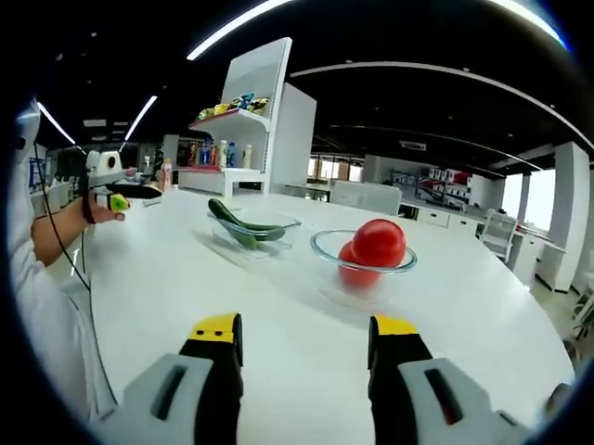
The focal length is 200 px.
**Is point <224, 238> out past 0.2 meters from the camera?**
Yes

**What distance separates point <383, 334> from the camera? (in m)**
0.080 meters

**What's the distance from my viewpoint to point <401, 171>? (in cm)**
592.4 centimeters

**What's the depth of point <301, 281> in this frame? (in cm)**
29.7 centimeters

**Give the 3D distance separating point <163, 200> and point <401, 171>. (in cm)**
664.2 centimeters

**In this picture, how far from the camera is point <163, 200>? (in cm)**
80.0 centimeters

